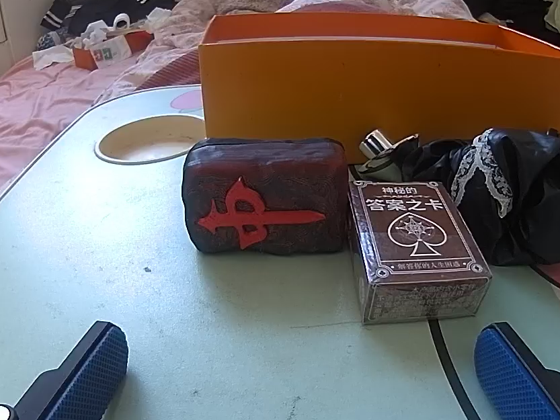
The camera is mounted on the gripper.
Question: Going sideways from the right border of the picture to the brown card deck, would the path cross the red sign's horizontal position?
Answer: No.

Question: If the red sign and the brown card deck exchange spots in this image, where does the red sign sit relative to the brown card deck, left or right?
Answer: Right.

